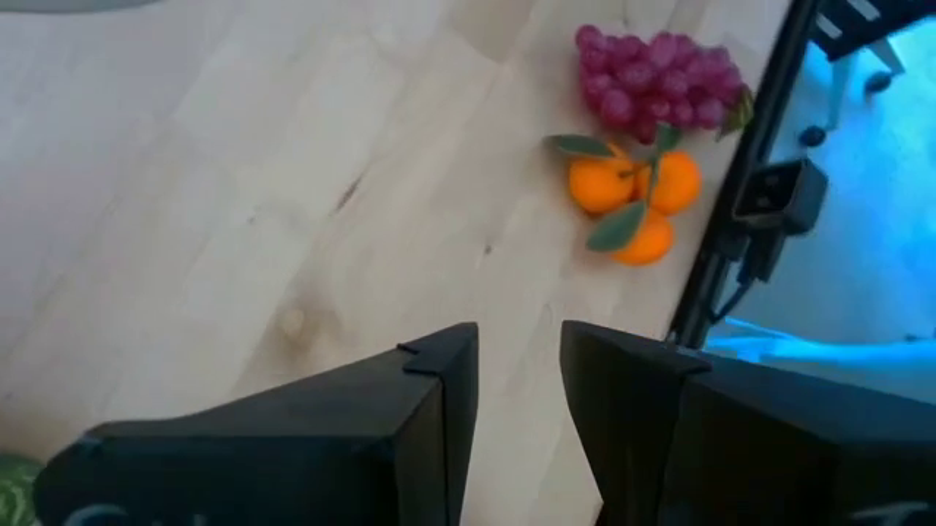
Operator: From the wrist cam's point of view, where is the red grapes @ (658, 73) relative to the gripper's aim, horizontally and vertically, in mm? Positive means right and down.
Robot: [105, -69]
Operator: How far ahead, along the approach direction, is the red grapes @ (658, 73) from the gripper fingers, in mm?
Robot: 219
